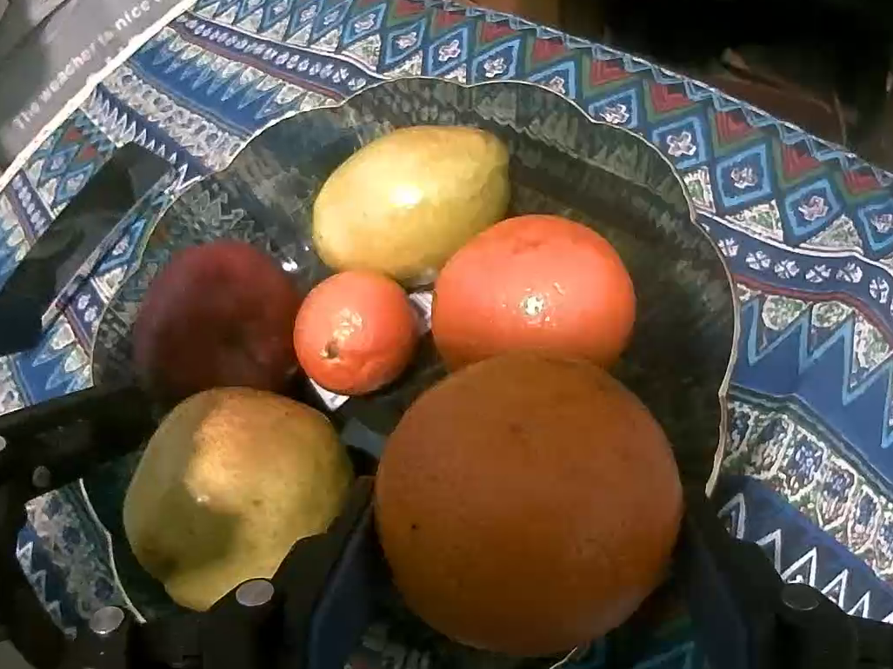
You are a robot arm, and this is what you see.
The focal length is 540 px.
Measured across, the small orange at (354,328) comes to 43 mm.
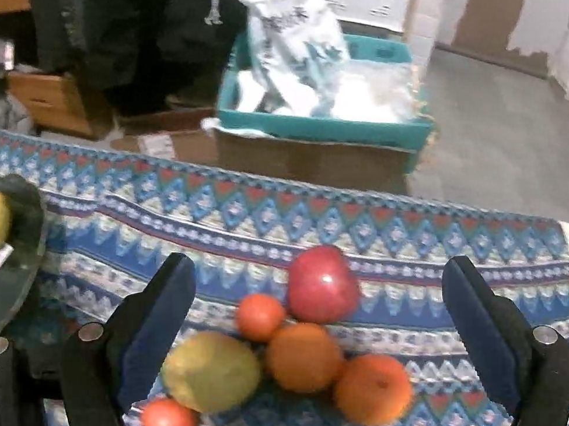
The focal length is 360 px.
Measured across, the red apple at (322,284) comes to 58 mm.
